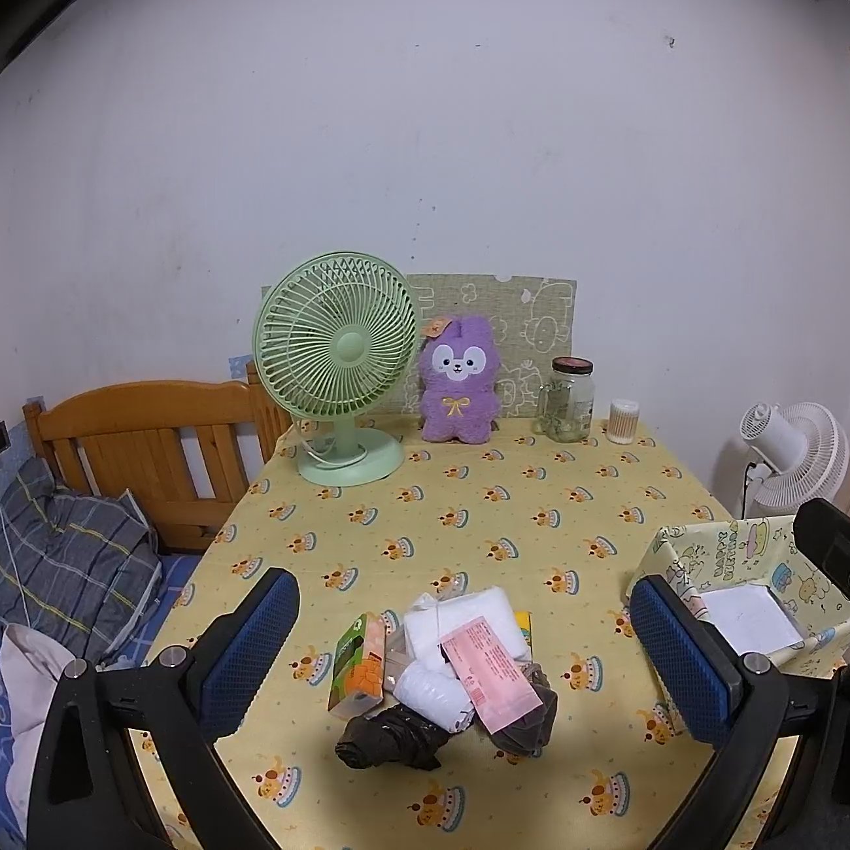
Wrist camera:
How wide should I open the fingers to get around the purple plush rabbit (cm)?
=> 12.1 cm
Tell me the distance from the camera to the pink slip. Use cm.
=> 23.8 cm
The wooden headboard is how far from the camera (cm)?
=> 70.6 cm
